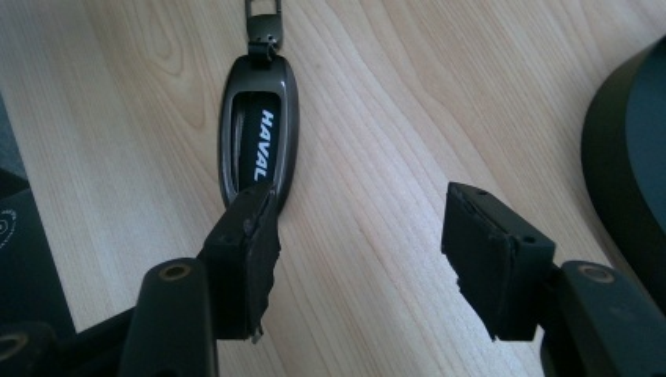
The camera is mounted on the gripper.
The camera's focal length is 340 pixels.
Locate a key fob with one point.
x=259, y=145
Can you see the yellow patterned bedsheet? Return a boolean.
False
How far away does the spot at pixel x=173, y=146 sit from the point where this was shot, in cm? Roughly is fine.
19 centimetres
